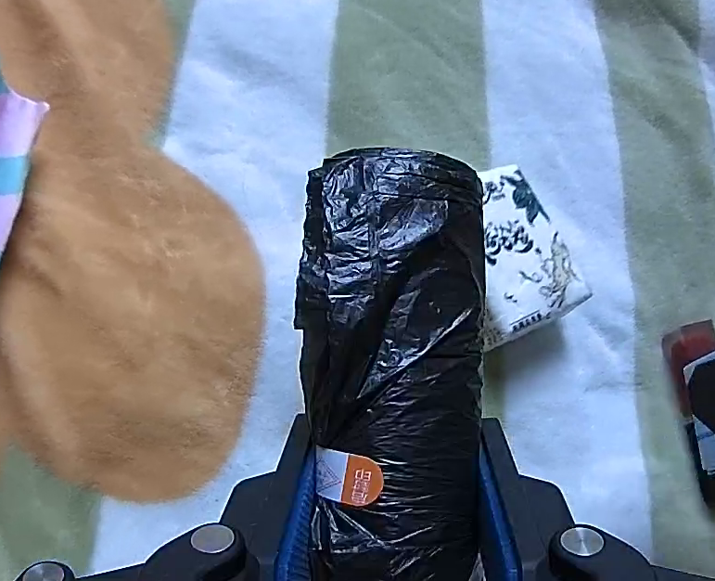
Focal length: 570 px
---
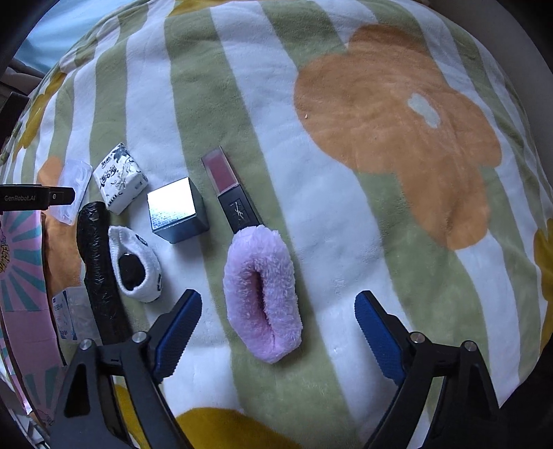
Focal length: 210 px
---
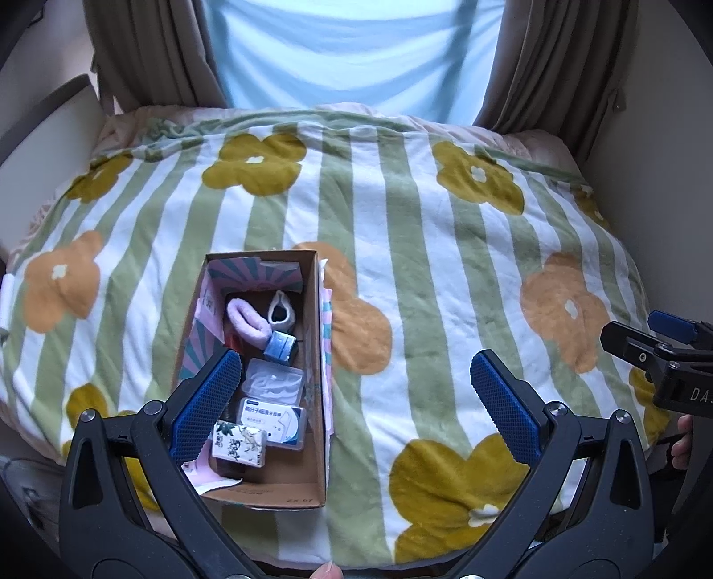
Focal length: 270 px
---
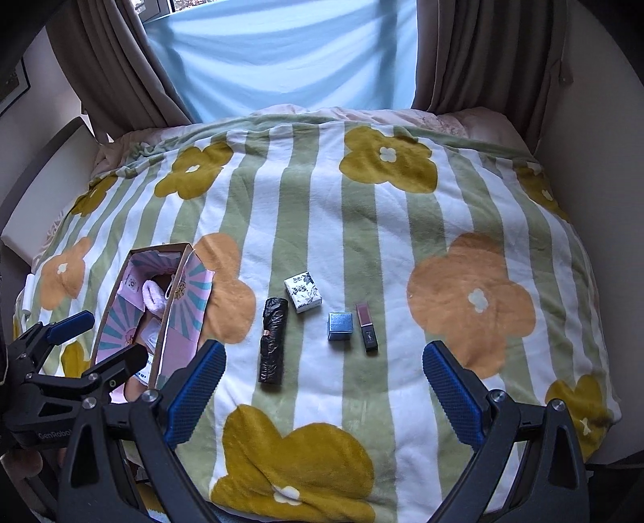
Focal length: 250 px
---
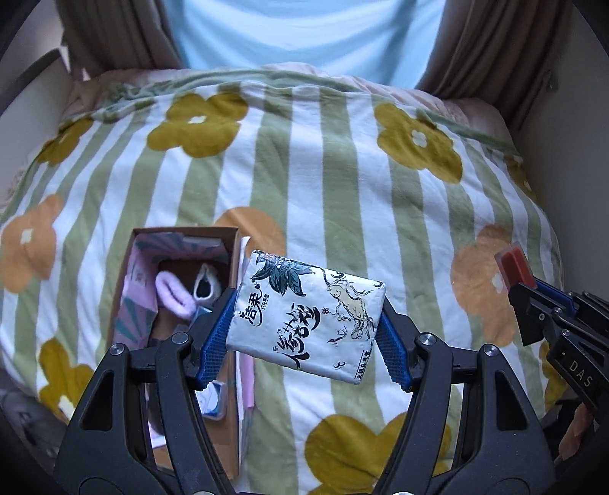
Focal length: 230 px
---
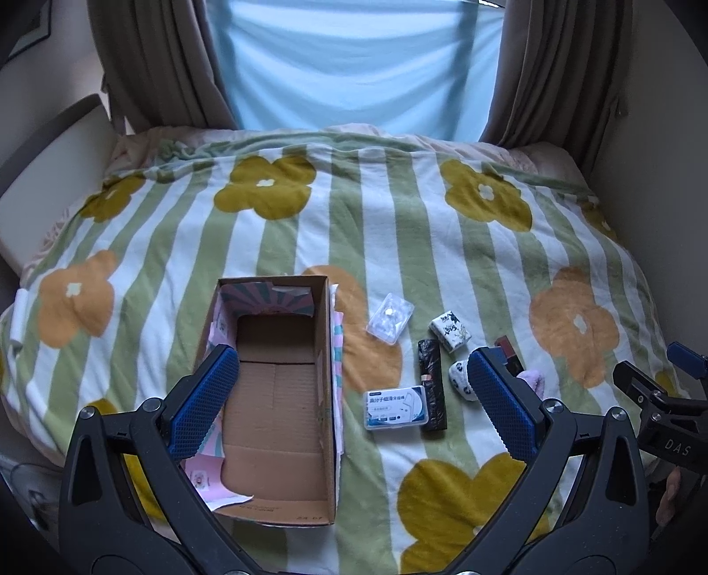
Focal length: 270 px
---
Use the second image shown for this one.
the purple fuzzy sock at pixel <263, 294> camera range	4.4 inches
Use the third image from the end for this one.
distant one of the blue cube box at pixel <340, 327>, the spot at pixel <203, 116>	The spot at pixel <203, 116>
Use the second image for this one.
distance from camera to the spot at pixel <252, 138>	6.6 inches
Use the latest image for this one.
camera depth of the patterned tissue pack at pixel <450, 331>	16.6 inches
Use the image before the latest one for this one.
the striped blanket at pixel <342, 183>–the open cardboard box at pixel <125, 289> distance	16.0 inches
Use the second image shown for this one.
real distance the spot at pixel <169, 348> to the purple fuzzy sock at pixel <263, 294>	2.3 inches
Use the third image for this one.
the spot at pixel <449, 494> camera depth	9.7 inches
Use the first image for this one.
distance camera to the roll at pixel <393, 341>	4.1 inches
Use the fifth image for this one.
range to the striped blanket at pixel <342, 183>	17.4 inches
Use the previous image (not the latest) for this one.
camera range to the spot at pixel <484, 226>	16.6 inches
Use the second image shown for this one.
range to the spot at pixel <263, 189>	6.4 inches
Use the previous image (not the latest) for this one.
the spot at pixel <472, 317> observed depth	13.7 inches
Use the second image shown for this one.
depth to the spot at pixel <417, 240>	5.5 inches
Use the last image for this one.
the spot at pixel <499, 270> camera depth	20.2 inches
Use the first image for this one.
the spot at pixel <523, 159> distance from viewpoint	9.4 inches
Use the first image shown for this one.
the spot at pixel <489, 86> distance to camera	9.7 inches
